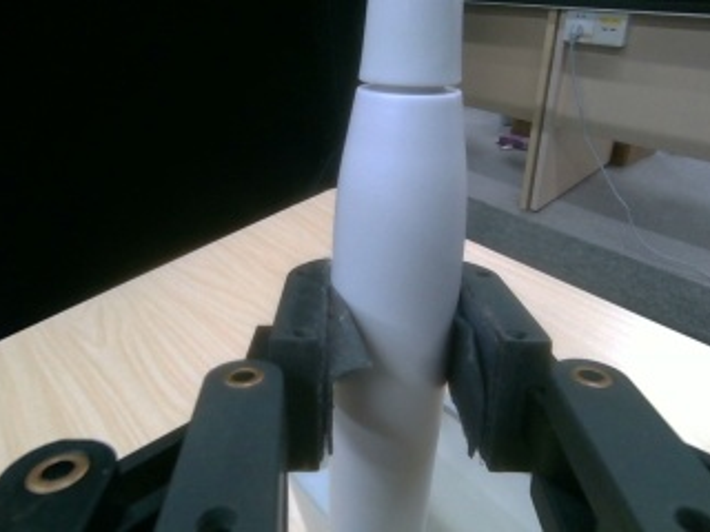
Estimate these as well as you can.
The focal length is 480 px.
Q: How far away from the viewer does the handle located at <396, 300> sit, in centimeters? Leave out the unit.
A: 8.5
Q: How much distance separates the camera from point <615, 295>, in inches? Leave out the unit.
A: 61.4
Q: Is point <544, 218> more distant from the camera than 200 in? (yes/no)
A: no
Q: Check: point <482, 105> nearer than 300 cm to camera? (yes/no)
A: yes
